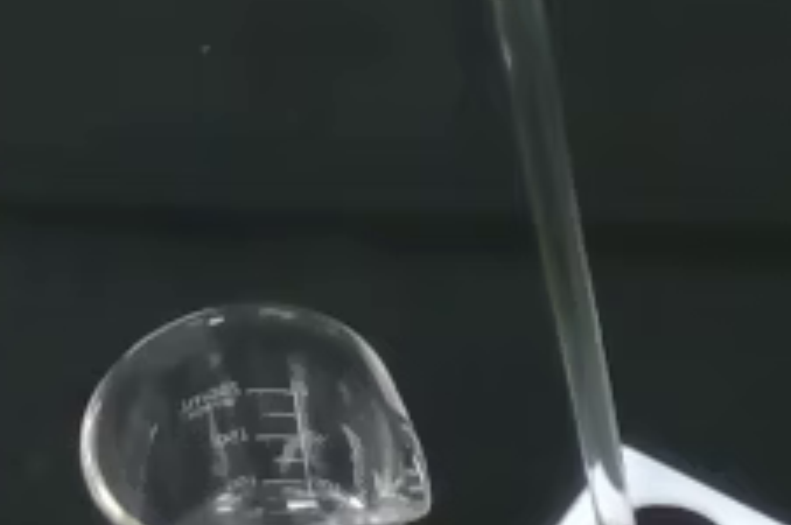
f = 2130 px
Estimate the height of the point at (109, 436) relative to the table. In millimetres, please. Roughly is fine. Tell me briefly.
Its height is 90 millimetres.
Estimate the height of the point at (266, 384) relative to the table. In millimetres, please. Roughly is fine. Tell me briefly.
It's 75 millimetres up.
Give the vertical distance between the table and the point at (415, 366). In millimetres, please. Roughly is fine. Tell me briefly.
It's 0 millimetres up.
